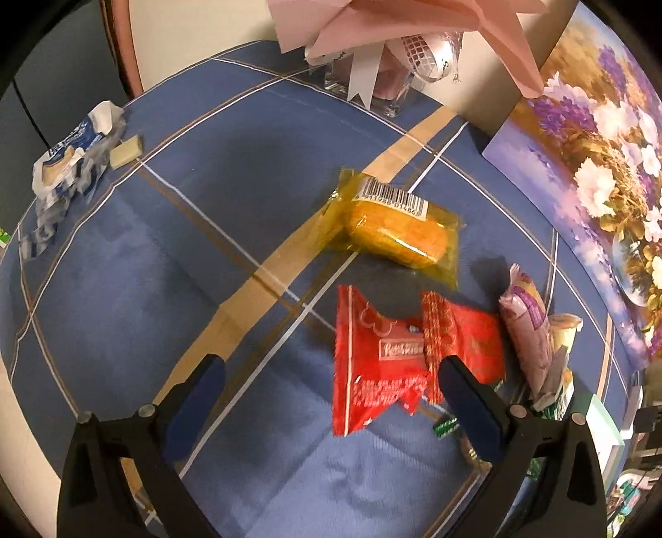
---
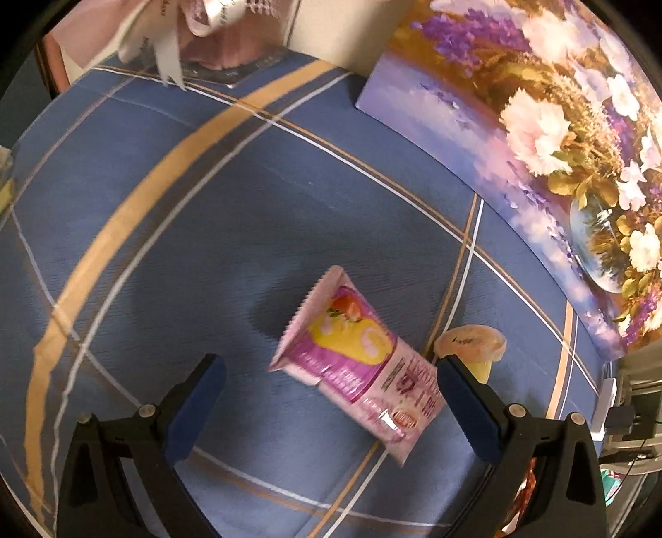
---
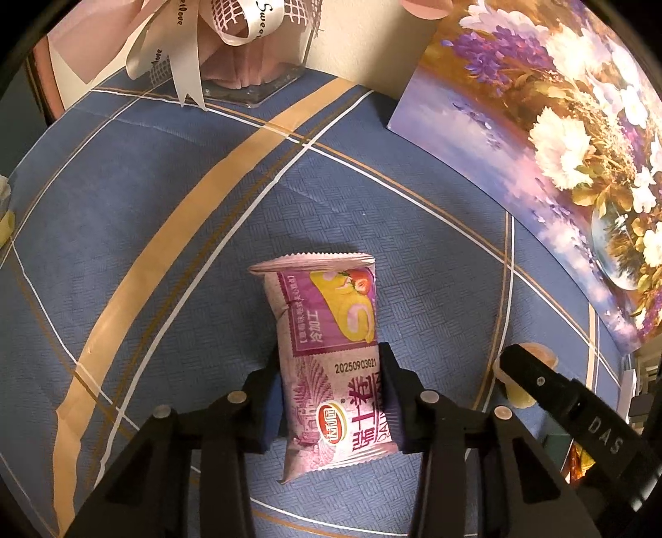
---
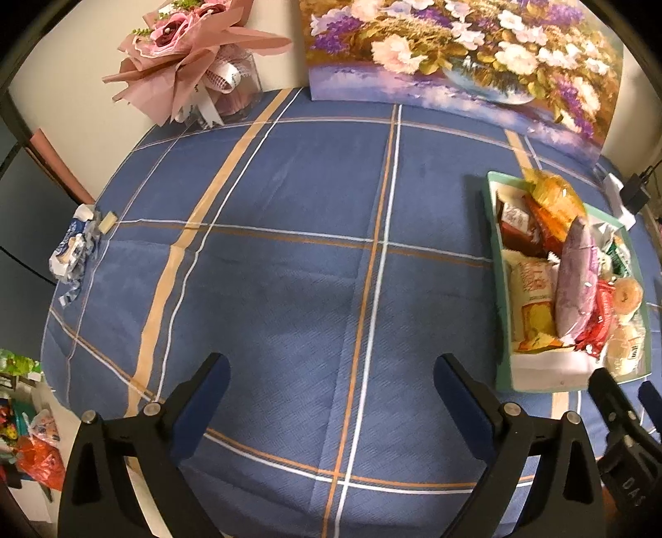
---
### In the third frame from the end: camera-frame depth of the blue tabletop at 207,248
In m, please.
Approx. 0.142 m.

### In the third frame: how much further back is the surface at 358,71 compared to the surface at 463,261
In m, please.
Approx. 0.055 m.

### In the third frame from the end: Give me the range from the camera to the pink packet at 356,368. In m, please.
Approx. 0.108 m.

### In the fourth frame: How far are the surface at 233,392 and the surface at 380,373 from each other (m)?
Approx. 0.128 m.

